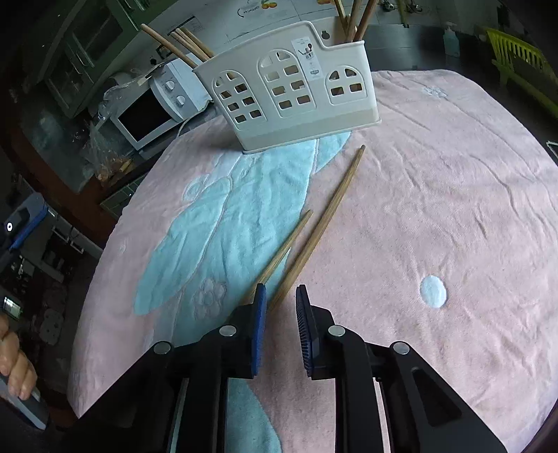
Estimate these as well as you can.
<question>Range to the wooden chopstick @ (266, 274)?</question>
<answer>About 159 millimeters.</answer>
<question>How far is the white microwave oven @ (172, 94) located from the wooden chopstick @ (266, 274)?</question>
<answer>About 767 millimeters.</answer>
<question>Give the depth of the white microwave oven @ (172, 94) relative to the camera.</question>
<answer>About 571 millimeters.</answer>
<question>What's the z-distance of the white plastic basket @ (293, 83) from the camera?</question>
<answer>About 187 millimeters.</answer>
